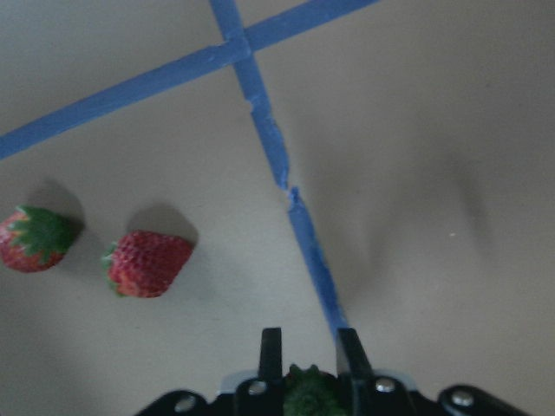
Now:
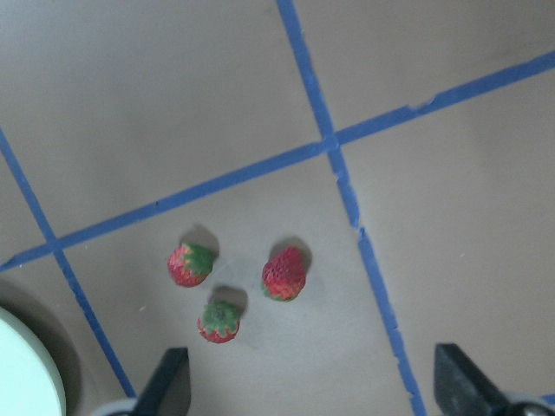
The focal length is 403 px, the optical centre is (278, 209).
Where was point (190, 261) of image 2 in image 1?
[23, 232]
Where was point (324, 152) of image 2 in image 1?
[229, 64]
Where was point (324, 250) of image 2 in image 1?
[235, 221]
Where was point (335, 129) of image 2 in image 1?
[243, 24]
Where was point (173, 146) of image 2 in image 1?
[3, 53]
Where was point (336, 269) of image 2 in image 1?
[254, 251]
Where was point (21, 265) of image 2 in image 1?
out of view
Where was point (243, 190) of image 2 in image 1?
[110, 125]
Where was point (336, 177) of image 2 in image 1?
[249, 105]
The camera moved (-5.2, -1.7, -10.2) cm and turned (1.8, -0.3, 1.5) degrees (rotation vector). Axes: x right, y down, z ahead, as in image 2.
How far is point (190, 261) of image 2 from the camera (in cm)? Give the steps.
Same point in image 1: (23, 232)
Lens distortion: small
Corrected for the turn = (23, 232) rotated by (-1.8, 0.3, -1.5) degrees = (26, 251)
Disparity in x = 26 − 190 = -164 px
Pixels from centre = 26 − 278 = -252 px
Depth = (focal length × move right − pixels from centre × move ahead) ÷ disparity = (403 × (-5.2) − (-252) × (-10.2)) ÷ (-164) = (-2095.6 − 2570.4) ÷ (-164) = -4666 ÷ (-164) = 28.5 cm
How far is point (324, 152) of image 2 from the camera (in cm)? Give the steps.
Same point in image 1: (229, 64)
Lens distortion: small
Corrected for the turn = (229, 64) rotated by (-1.8, 0.3, -1.5) degrees = (228, 80)
Disparity in x = 228 − 324 = -96 px
Pixels from centre = 228 − 278 = -50 px
Depth = (focal length × move right − pixels from centre × move ahead) ÷ disparity = (403 × (-5.2) − (-50) × (-10.2)) ÷ (-96) = (-2095.6 − 510) ÷ (-96) = -2605.6 ÷ (-96) = 27.1 cm
